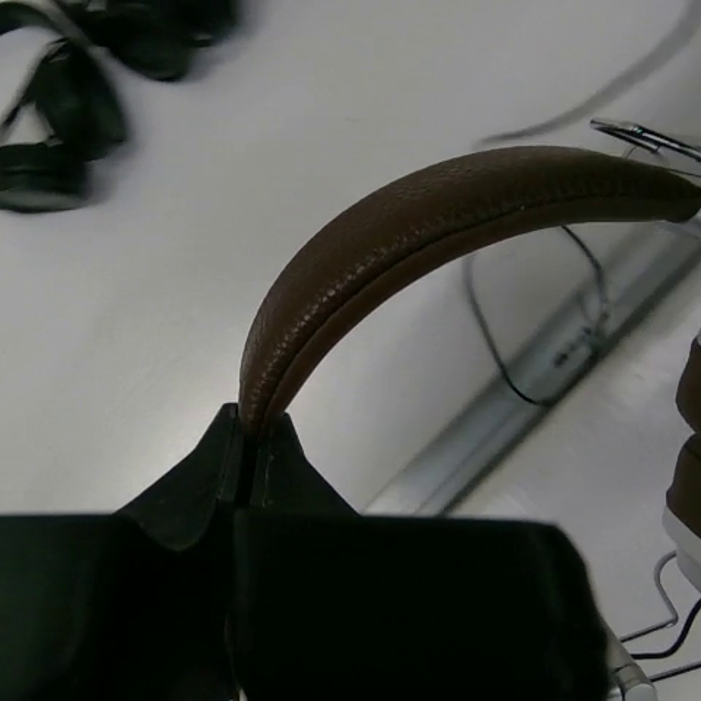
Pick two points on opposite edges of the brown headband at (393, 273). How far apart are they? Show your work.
Real size ~ 8.7 cm
Opposite edges: (244, 349), (621, 159)
Apparent size = sqrt((621 - 244)**2 + (349 - 159)**2) = 422 px
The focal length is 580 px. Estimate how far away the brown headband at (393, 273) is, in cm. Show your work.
Distance = focal length * real size / apparent size = 580 * 8.7 / 422 = 12.0 cm
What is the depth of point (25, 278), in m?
0.440
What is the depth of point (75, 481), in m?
0.434
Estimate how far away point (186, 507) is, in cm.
8.3
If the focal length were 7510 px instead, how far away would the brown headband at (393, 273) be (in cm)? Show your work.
Distance = focal length * real size / apparent size = 7510 * 8.7 / 422 = 154.8 cm
